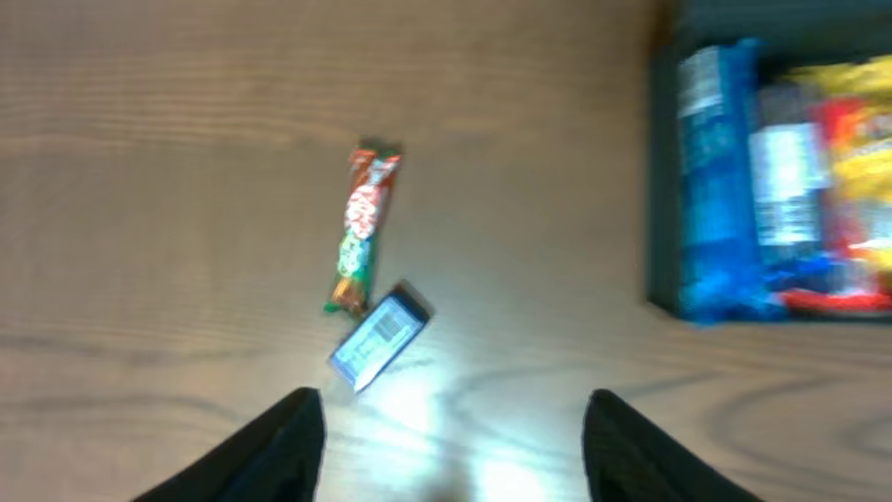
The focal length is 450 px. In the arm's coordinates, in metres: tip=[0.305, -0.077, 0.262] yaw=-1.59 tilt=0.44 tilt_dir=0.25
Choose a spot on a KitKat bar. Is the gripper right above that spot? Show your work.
KitKat bar: pixel (377, 158)
Spot straight below the gripper: (491, 283)
Gap right in the picture ≈ -0.093 m
Gap up in the picture ≈ 0.100 m
Picture right, in the arm's axes = (cos(yaw), sin(yaw)) = (cos(-1.59), sin(-1.59)) = (-0.019, -1.000)
Picture up, in the arm's axes = (-sin(yaw), cos(yaw)) = (1.000, -0.019)
Move = gap right × picture right + gap up × picture up = -0.093 × (-0.019, -1.000) + 0.100 × (1.000, -0.019) = (0.102, 0.091) m
Goal = tip + move = (0.305, -0.077) + (0.102, 0.091) = (0.407, 0.014) m
Length of the move = √(0.102² + 0.091²) = 0.137 m
Lined up (within 0.02 m)? 0.137 ≥ 0.02, so no
